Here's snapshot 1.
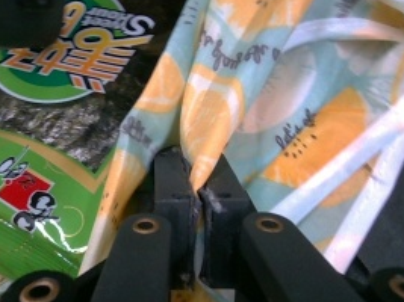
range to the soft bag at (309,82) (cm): 12.2
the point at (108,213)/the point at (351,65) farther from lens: point at (351,65)
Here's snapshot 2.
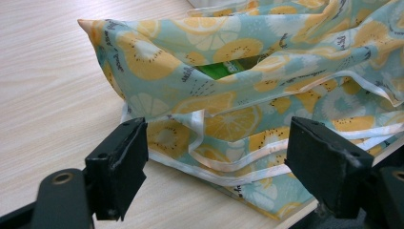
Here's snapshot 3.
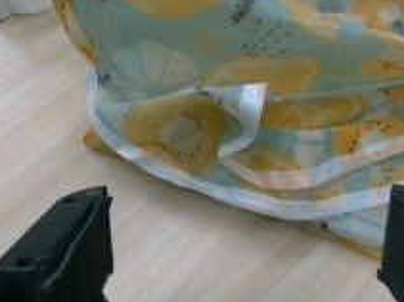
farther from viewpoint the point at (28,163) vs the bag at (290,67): point at (28,163)
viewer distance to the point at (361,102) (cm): 17.3
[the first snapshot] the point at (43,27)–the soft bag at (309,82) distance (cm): 9.3
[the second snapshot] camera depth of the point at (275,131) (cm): 19.0
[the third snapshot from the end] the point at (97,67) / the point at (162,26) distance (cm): 2.9
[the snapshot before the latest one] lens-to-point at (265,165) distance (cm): 17.3
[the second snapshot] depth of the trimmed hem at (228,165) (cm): 16.7
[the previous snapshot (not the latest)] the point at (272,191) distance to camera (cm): 16.0
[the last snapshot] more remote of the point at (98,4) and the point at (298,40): point at (98,4)
